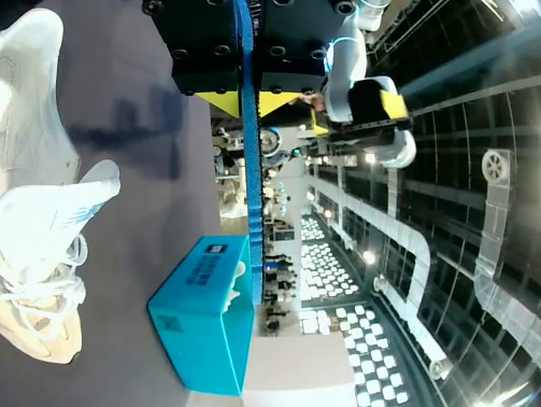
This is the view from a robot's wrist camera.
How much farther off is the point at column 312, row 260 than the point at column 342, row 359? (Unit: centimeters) 370
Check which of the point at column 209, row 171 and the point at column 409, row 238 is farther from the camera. point at column 409, row 238
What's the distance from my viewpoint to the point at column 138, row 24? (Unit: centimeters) 29
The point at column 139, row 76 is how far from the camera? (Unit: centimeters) 33
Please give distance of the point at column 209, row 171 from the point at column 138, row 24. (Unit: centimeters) 56
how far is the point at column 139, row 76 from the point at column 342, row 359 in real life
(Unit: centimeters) 606
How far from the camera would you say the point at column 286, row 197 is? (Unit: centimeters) 779
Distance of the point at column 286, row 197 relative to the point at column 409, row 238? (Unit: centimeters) 431
